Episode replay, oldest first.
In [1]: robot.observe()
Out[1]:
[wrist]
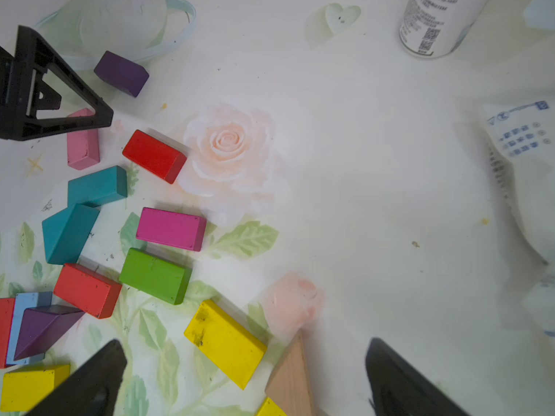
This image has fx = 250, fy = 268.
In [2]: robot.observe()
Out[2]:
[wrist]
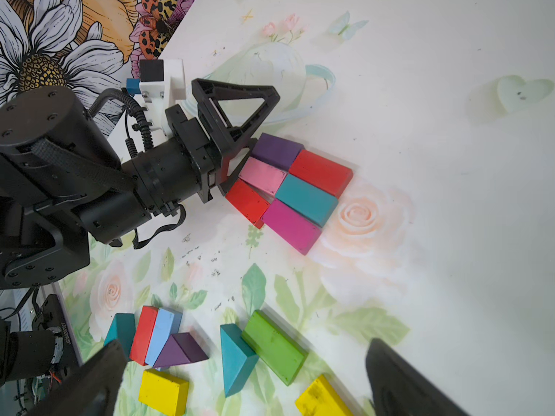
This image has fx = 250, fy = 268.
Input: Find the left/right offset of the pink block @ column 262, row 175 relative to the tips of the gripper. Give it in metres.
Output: The arm's lateral step to align the jaws with the pink block @ column 262, row 175 is 0.019 meters right.
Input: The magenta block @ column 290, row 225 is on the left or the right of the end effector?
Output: For alignment with the magenta block @ column 290, row 225, the direction of travel is right.
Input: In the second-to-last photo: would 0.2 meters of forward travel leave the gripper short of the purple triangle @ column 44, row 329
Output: no
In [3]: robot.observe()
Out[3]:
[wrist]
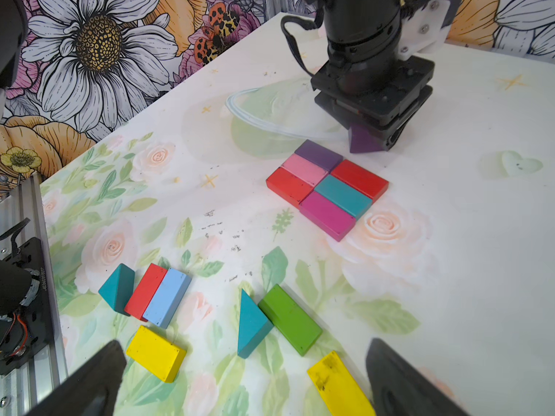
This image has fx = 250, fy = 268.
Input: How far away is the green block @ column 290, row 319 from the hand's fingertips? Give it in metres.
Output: The gap between the jaw tips and the green block @ column 290, row 319 is about 0.155 meters.
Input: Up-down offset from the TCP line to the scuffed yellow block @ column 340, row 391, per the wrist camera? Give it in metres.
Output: In the wrist view, the vertical jog that puts the tool tip in line with the scuffed yellow block @ column 340, row 391 is 0.122 meters down.
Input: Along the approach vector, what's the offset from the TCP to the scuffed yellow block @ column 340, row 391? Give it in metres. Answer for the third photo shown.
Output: For the fingertips to be even with the scuffed yellow block @ column 340, row 391, the arm must advance 0.054 meters.
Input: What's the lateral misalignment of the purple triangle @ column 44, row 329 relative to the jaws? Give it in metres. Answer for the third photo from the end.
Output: The left/right displacement of the purple triangle @ column 44, row 329 relative to the tool tip is 0.177 meters left.
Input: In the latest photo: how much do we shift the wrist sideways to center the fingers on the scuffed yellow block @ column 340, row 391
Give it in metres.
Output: The lateral shift required before the jaws line up with the scuffed yellow block @ column 340, row 391 is 0.077 meters right.
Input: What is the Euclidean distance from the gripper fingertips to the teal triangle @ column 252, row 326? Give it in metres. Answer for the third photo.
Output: The separation between the fingertips and the teal triangle @ column 252, row 326 measures 0.143 meters.
